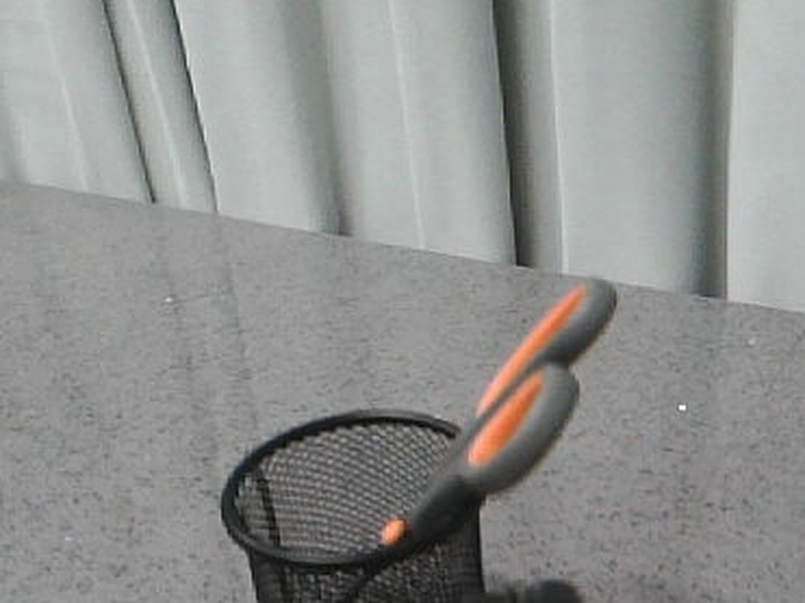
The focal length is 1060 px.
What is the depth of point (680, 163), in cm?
66.9
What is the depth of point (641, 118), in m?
0.66
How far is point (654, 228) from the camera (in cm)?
68.8
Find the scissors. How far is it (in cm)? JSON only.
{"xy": [528, 402], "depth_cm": 29.9}
